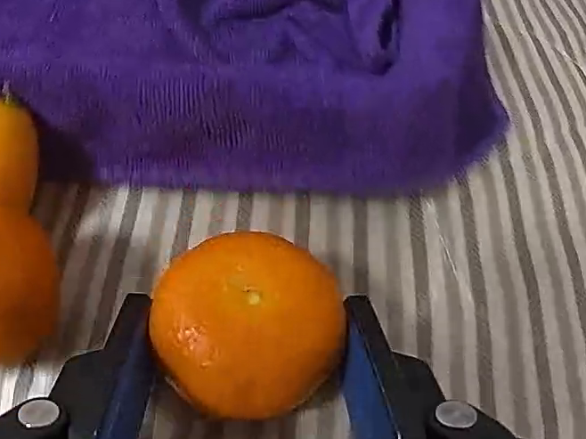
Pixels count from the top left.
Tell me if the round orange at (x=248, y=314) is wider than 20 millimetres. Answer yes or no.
yes
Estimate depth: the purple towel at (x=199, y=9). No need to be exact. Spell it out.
one hundred ninety-nine millimetres
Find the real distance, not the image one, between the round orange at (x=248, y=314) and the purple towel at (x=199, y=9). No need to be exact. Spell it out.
one hundred thirty-three millimetres
